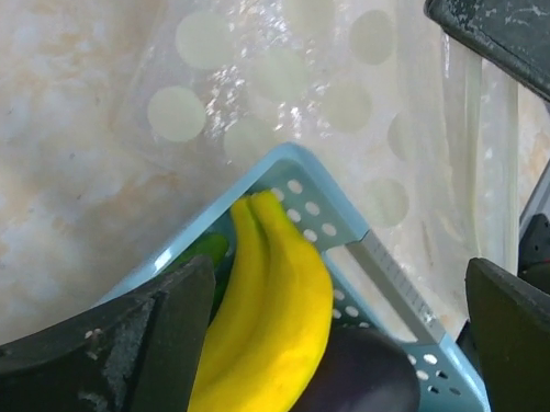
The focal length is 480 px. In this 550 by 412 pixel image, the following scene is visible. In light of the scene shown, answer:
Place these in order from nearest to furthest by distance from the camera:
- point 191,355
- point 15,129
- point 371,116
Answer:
point 191,355 < point 15,129 < point 371,116

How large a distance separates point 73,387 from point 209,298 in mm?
74

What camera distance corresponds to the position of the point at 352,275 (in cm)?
28.1

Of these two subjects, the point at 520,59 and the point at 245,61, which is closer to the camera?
the point at 520,59

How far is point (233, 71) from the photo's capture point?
32.3cm

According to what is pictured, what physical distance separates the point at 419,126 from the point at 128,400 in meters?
0.38

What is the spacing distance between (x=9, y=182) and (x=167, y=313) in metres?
0.17

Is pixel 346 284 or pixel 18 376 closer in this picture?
pixel 18 376

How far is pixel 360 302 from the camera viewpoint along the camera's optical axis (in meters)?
0.28

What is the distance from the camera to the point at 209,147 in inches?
11.90

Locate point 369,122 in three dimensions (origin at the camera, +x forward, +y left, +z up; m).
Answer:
(0.387, -0.079, 0.070)

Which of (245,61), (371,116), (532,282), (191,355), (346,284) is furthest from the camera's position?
(532,282)

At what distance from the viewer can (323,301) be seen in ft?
0.76

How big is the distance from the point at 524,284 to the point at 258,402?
0.13 meters

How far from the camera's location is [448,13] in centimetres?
12.8

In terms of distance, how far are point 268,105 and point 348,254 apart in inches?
4.94

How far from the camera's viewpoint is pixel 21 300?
0.767 ft

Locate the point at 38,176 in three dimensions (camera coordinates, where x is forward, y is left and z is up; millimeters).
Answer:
(249, 115, 14)

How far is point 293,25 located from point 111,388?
0.33 meters

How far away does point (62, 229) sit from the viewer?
24.9 centimetres

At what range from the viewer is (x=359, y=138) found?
376mm

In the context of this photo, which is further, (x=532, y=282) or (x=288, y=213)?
(x=532, y=282)

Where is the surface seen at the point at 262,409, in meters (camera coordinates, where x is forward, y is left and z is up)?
(0.201, 0.005, -0.086)
